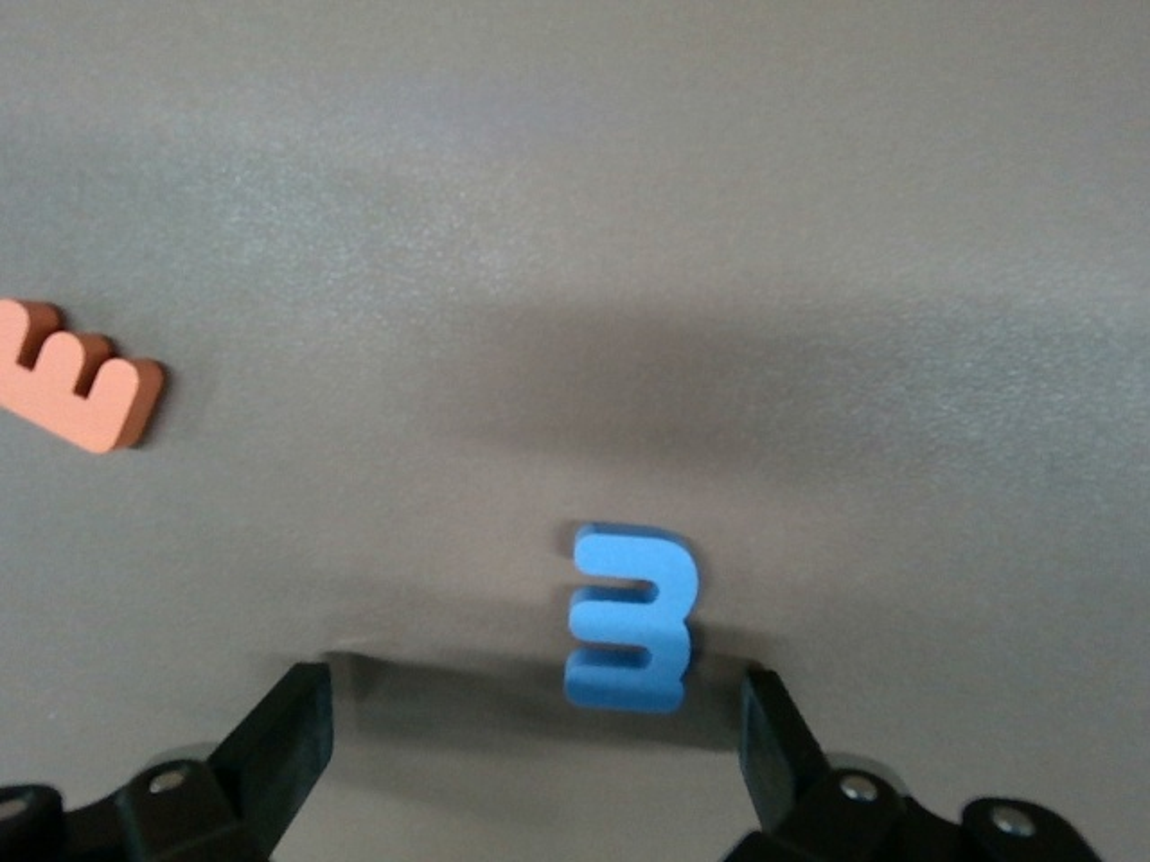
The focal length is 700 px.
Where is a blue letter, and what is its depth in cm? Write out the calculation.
Location: (629, 616)
Edges: (623, 709), (640, 528)
Size in the image = sqrt((640 - 623)^2 + (709 - 528)^2) = 182 px
True size ≈ 3.7 cm
Distance = focal length * true size / size in the image = 700 * 3.7 / 182 = 14.2 cm
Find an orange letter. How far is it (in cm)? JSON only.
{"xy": [81, 378], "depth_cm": 13.3}
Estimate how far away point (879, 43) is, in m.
0.12
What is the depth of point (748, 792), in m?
0.15
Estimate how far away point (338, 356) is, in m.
0.14
